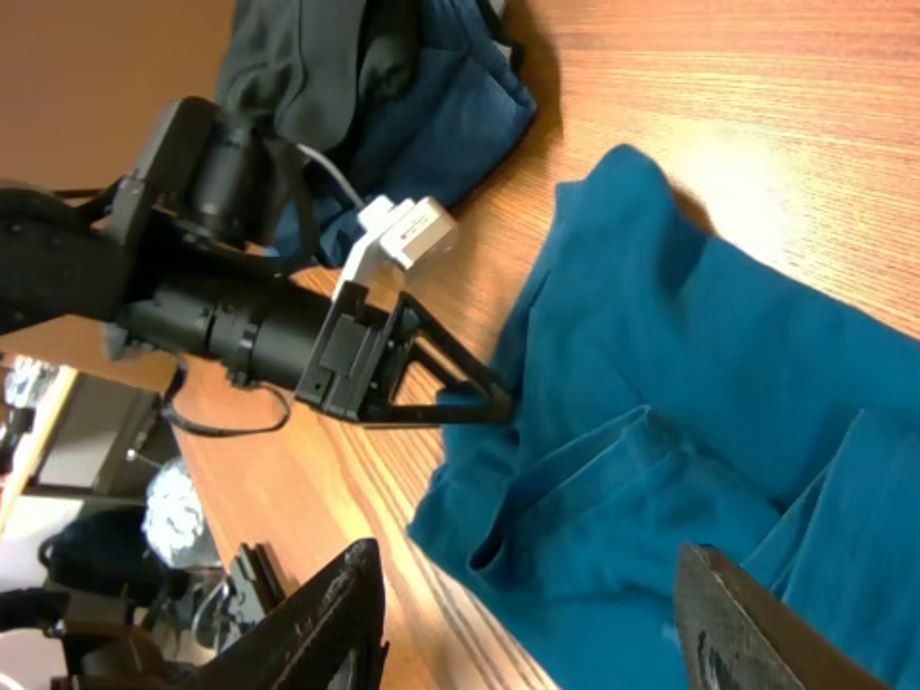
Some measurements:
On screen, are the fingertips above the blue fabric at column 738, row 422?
No.
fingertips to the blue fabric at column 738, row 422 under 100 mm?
No.
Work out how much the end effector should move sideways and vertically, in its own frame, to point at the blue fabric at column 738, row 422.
Right 88 mm; down 80 mm.
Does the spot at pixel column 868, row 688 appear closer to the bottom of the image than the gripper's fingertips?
Yes.
